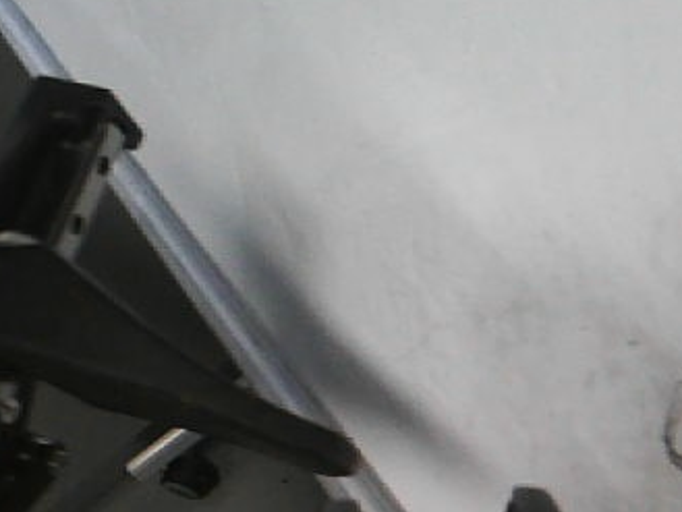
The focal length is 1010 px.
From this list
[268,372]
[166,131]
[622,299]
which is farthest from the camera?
[166,131]

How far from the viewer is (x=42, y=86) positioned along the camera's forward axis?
0.246 meters

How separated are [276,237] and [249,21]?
0.069 metres

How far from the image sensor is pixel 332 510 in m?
0.105

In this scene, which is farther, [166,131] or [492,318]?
[166,131]

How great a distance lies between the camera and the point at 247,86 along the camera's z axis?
0.337m

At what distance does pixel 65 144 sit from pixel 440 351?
0.105 meters

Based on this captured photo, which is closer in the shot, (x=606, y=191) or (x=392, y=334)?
(x=606, y=191)

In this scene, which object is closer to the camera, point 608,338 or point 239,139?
point 608,338

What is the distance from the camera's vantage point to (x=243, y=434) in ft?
0.604

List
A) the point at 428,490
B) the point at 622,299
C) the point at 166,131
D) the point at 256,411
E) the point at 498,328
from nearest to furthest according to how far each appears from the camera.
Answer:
the point at 256,411, the point at 622,299, the point at 498,328, the point at 428,490, the point at 166,131

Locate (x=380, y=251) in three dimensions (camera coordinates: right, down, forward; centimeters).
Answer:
(1.1, -0.1, 28.2)

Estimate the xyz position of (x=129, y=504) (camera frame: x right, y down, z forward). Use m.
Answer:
(-0.288, 0.341, 1.407)

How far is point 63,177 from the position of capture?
0.237 m

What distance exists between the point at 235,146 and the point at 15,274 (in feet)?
0.519

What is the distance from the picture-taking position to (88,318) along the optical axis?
0.194 meters

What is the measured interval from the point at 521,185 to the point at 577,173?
0.017 meters

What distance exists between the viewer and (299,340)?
32.6cm

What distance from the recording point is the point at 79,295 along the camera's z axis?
197 millimetres

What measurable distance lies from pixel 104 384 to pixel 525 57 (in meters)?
0.115

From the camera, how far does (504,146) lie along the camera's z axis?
0.773 feet

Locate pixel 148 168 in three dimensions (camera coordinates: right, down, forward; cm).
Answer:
(-7.6, -3.4, 41.2)

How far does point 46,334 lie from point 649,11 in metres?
0.132
